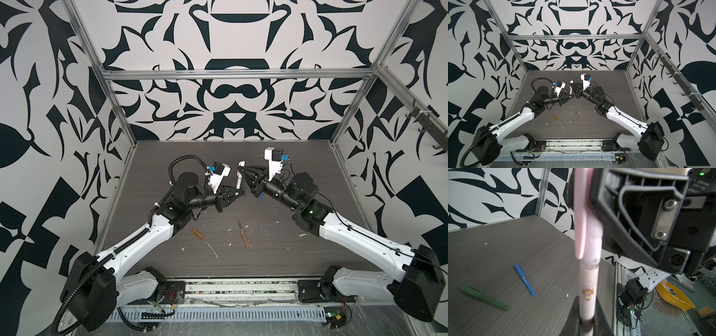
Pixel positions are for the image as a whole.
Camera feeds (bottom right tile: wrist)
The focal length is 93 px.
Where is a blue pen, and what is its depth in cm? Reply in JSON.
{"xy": [524, 279], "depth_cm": 34.1}
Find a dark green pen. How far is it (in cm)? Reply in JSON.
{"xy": [483, 297], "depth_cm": 25.8}
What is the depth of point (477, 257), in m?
0.332
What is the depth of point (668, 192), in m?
0.062
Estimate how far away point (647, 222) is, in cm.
7.3
